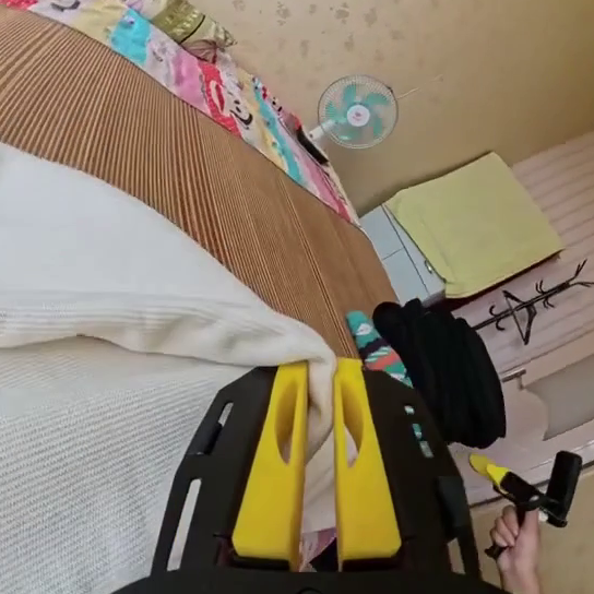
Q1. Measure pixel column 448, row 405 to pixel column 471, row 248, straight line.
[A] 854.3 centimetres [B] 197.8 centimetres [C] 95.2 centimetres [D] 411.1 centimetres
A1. B

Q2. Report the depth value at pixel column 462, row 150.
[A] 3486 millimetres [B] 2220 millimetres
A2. B

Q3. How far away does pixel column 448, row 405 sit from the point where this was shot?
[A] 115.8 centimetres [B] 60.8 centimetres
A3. B

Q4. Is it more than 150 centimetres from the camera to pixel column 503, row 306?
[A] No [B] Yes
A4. B

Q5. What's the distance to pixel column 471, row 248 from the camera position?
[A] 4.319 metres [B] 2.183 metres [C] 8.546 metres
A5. B

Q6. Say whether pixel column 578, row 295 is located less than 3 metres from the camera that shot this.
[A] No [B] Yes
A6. B

